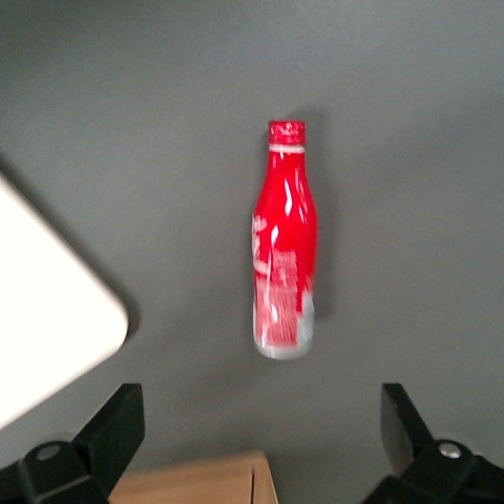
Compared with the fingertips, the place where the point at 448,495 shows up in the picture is lower.
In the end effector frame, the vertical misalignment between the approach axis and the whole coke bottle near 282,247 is 37 millimetres up.
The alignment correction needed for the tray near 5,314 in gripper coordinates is 241 millimetres to the left and 29 millimetres down.
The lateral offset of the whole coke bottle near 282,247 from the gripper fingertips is 9 millimetres to the right.
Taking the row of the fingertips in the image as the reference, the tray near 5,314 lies above it.
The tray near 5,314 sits 315 millimetres from the gripper's fingertips.
